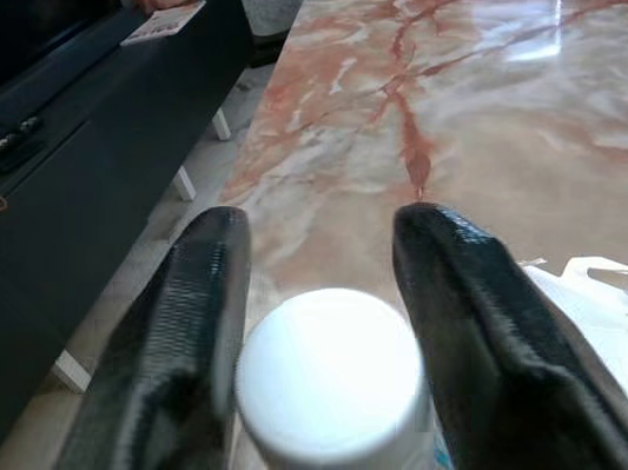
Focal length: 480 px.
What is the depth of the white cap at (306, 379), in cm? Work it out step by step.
True size ≈ 2.8 cm
Opposite edges: (236, 379), (425, 379)
Apparent size = 425 - 236 = 189 px
Distance from the camera = focal length × true size / apparent size = 480 × 2.8 / 189 = 7.1 cm
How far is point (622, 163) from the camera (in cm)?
27.5
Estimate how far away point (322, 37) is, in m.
0.58
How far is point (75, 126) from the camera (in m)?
1.02
